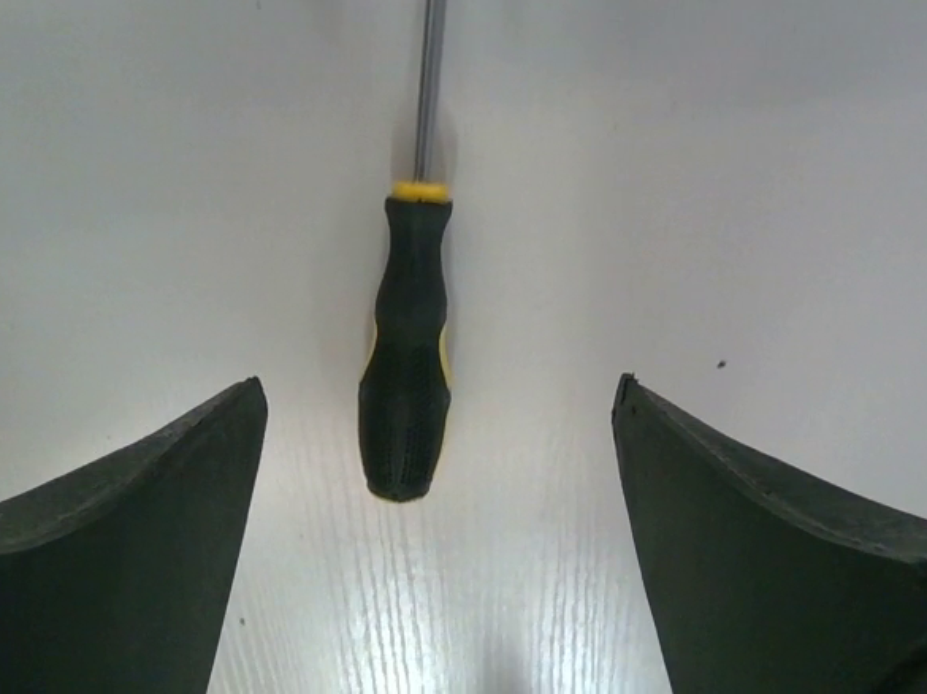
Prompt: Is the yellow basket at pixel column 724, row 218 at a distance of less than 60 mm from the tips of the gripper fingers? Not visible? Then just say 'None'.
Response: None

